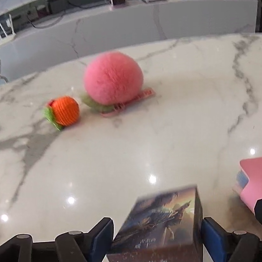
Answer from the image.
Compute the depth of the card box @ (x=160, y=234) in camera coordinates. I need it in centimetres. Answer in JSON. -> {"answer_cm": 12.2}
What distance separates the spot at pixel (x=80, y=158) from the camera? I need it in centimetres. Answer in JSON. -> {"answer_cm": 29.3}
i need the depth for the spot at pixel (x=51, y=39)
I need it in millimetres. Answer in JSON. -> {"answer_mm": 1377}
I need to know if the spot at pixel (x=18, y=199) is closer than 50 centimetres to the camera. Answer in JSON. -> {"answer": true}
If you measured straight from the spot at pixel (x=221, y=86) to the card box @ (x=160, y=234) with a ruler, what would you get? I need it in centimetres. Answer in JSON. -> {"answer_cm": 30.4}
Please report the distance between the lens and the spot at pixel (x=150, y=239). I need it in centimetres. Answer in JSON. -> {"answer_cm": 12.0}
